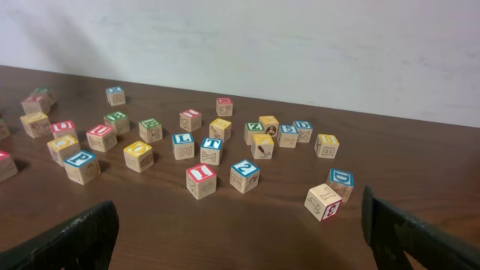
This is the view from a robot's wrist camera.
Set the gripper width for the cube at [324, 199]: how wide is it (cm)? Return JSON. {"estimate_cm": 4.5}
